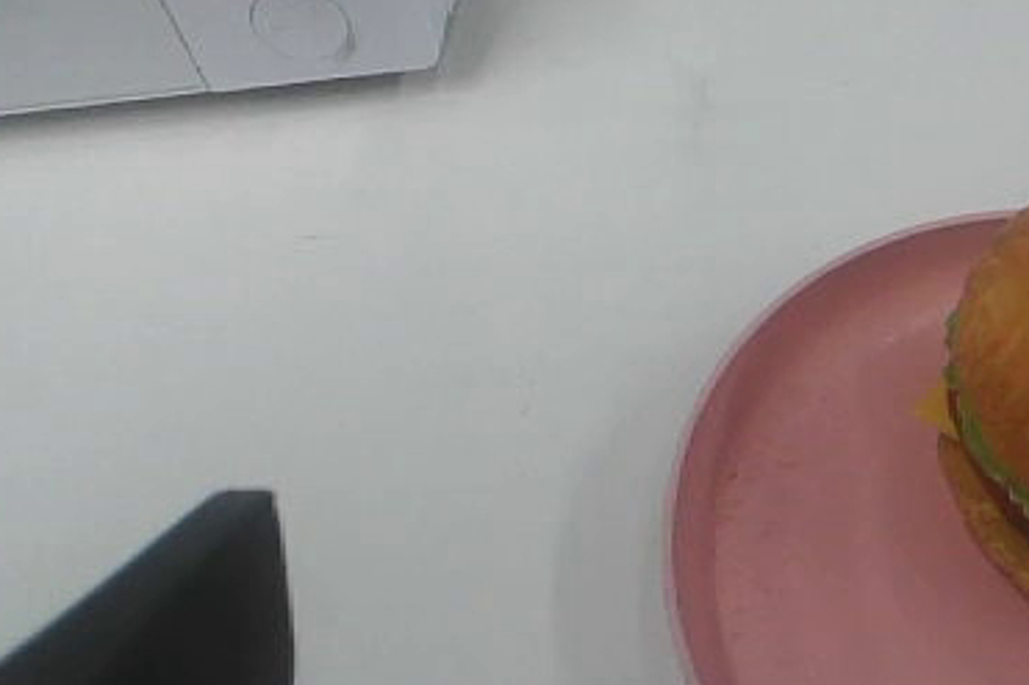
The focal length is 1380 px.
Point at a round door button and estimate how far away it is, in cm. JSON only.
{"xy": [298, 20], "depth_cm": 51.9}
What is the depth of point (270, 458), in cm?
43.6
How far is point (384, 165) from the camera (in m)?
0.524
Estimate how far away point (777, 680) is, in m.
0.360
